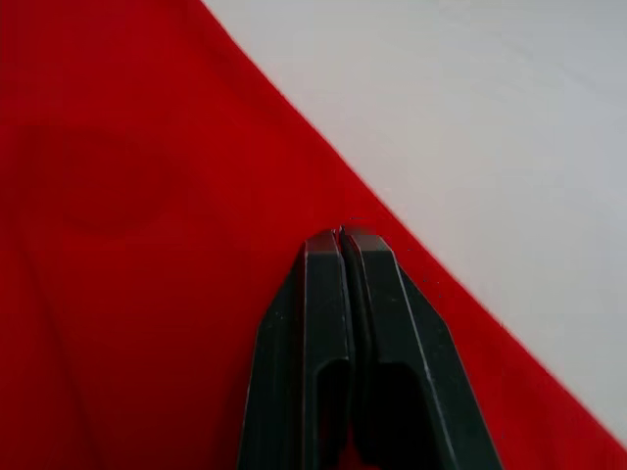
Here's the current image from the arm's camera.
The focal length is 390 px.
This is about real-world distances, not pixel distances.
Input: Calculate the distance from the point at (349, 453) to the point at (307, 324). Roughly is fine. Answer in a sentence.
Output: Measured in 3D, the distance from the point at (349, 453) to the point at (307, 324) is 23 millimetres.
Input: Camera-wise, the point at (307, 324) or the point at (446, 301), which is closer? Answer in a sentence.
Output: Of the point at (446, 301) and the point at (307, 324), the one nearer the lens is the point at (307, 324).
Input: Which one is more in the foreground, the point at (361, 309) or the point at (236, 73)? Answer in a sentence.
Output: Between the point at (361, 309) and the point at (236, 73), the one that comes first in depth is the point at (361, 309).
